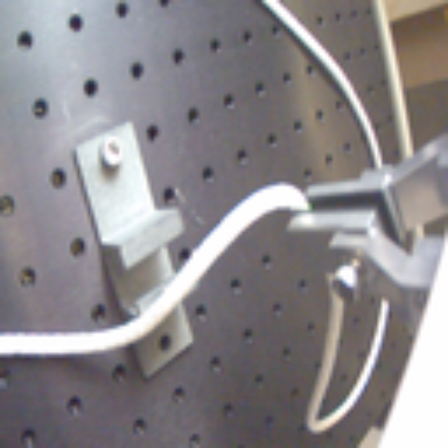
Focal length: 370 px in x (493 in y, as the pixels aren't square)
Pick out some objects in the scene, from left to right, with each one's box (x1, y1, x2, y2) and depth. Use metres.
metal bracket: [77, 122, 192, 378], 0.144 m
silver screw: [102, 136, 122, 168], 0.154 m

